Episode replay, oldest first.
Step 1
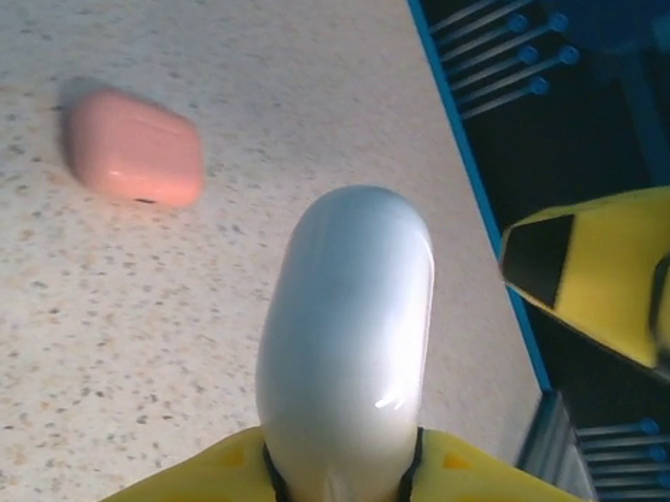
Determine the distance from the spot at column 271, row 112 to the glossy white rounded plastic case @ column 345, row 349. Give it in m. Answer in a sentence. The spot at column 271, row 112 and the glossy white rounded plastic case @ column 345, row 349 are 0.302 meters apart.
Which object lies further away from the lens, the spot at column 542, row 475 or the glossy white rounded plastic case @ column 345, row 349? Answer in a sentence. Comparing the spot at column 542, row 475 with the glossy white rounded plastic case @ column 345, row 349, the object at greater depth is the spot at column 542, row 475.
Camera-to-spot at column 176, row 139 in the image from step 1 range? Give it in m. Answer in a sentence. The image puts the spot at column 176, row 139 in the image from step 1 at a depth of 0.245 meters.
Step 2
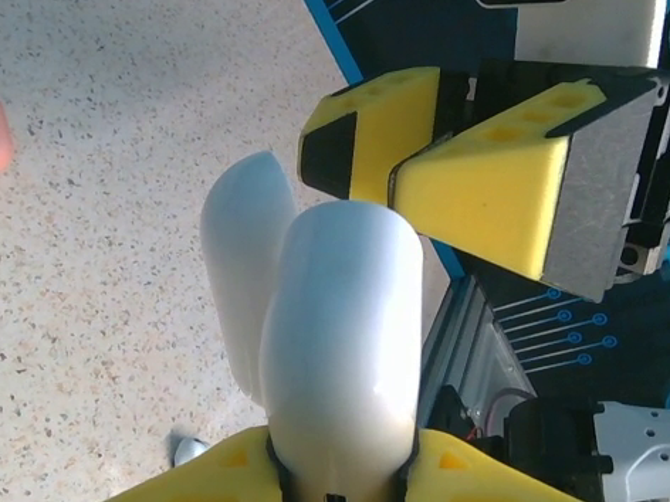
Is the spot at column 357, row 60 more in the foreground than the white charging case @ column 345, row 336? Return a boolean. false
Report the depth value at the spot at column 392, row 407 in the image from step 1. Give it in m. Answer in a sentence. The distance from the camera to the spot at column 392, row 407 in the image from step 1 is 0.063 meters.
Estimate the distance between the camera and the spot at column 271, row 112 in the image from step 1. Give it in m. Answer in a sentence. Seen from the camera, the spot at column 271, row 112 in the image from step 1 lies at a depth of 0.345 meters.
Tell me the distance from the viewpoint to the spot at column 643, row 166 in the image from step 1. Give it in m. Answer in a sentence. The estimated depth of the spot at column 643, row 166 in the image from step 1 from the camera is 0.594 meters.
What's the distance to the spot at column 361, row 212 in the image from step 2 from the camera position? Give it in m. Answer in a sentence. Along the camera's viewing axis, the spot at column 361, row 212 in the image from step 2 is 0.077 meters out.
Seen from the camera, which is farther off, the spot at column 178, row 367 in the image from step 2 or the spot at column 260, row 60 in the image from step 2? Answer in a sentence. Depth comparison of the spot at column 178, row 367 in the image from step 2 and the spot at column 260, row 60 in the image from step 2: the farther is the spot at column 260, row 60 in the image from step 2.
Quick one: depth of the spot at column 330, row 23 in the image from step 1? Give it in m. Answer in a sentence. The camera sees the spot at column 330, row 23 in the image from step 1 at a depth of 0.443 meters.
